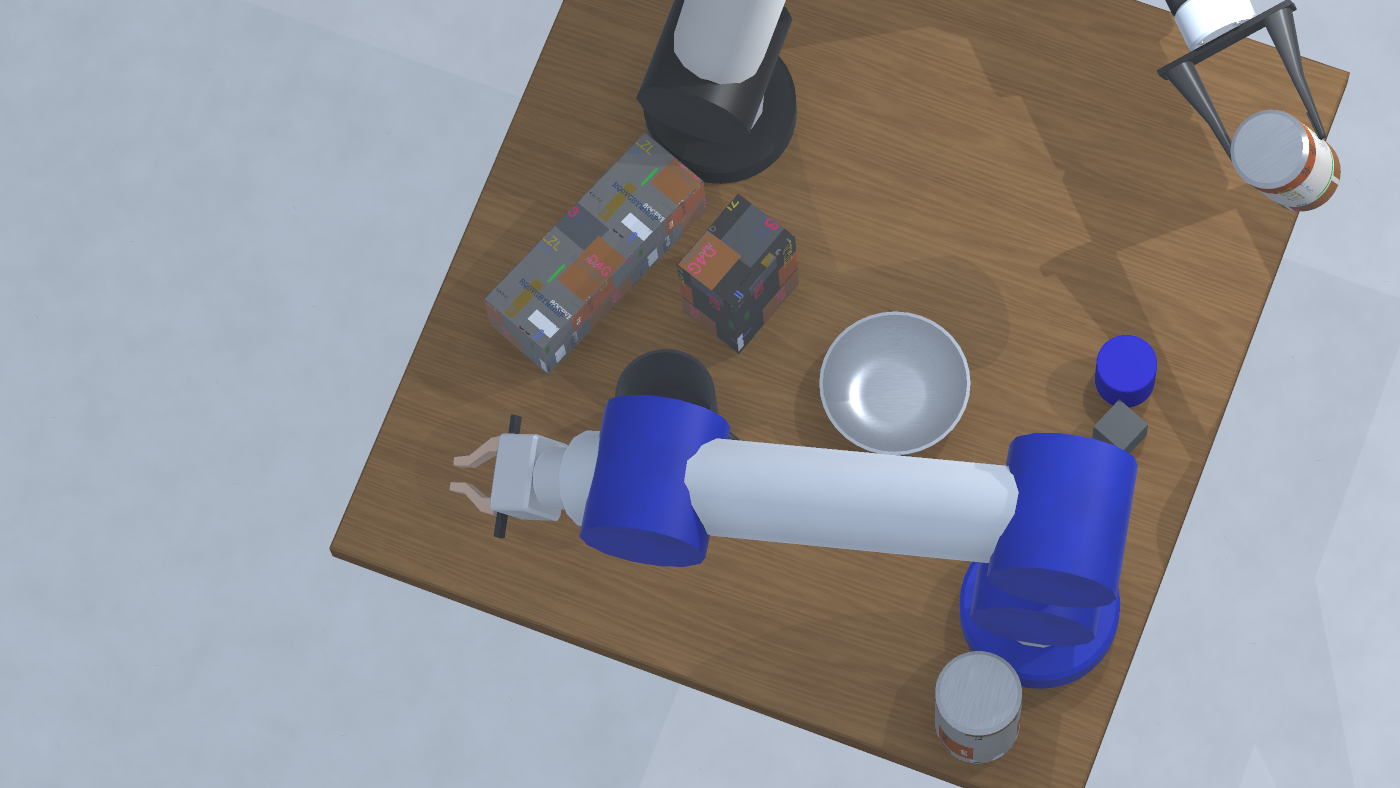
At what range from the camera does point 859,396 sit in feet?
13.784

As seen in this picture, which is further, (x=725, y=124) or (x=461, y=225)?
(x=461, y=225)

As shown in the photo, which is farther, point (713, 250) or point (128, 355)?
point (128, 355)

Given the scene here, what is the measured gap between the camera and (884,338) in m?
4.208

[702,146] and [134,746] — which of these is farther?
[134,746]

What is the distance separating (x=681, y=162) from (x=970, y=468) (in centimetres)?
53.3

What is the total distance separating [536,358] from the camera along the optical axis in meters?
4.205

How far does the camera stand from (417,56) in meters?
5.302

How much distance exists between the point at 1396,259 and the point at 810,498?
4.901 ft

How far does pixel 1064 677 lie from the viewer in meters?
4.085

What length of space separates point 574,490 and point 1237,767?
51.51 inches

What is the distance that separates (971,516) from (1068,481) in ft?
0.279

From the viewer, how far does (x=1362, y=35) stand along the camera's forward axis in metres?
5.257

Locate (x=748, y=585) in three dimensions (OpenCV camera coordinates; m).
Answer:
(0.043, 0.169, 4.156)

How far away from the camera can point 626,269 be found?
4.195 metres

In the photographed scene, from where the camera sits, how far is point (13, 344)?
5.218 metres

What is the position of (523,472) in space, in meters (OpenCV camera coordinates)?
(-0.149, 0.066, 3.981)
